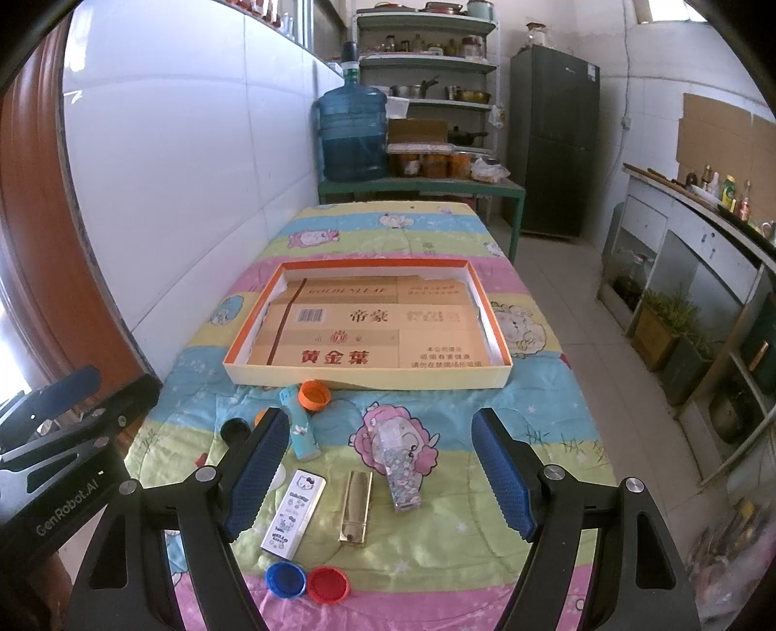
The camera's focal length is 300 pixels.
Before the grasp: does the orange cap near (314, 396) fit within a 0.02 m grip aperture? no
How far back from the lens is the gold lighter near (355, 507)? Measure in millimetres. approx. 207 mm
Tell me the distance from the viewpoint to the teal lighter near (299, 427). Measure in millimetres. approx. 255 mm
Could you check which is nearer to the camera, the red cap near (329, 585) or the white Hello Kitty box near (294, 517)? the red cap
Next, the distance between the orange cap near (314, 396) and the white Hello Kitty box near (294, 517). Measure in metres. approx. 0.118 m
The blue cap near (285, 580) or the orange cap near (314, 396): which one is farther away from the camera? the orange cap
